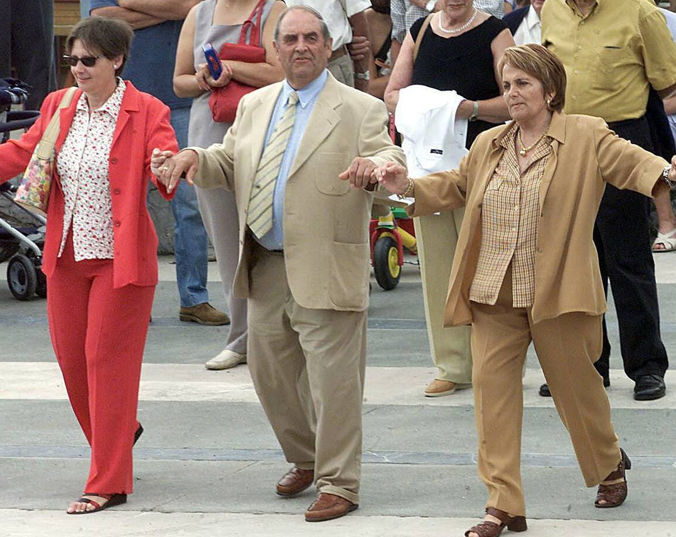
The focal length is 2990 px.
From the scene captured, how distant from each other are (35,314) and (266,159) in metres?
8.90

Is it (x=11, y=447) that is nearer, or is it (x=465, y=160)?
(x=465, y=160)

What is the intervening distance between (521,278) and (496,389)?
40 cm

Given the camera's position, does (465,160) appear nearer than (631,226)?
Yes

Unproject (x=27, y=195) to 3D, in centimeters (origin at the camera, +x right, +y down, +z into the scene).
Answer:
(-118, -28, 1142)

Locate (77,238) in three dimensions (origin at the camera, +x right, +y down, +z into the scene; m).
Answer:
(-0.99, -0.12, 11.35)

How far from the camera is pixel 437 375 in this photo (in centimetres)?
1537

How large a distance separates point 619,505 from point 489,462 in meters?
0.72

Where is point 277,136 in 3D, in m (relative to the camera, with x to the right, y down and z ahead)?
(-0.23, -0.49, 11.17)

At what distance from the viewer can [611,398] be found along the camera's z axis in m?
14.2

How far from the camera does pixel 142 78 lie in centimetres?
1847

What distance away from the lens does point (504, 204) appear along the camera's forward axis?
10569 mm

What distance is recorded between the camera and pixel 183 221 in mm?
18565

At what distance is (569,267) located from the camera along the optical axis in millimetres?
10420

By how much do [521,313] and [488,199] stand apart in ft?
1.39

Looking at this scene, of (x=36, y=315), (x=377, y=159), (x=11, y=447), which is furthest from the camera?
(x=36, y=315)

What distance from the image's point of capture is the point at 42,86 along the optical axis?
23.6 m

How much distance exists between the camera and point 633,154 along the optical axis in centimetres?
1037

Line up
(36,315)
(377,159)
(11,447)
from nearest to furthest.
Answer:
(377,159), (11,447), (36,315)

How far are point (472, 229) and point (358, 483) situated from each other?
1071 millimetres

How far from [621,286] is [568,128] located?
3.53m

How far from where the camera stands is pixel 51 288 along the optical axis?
11628 mm

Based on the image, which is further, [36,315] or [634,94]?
[36,315]
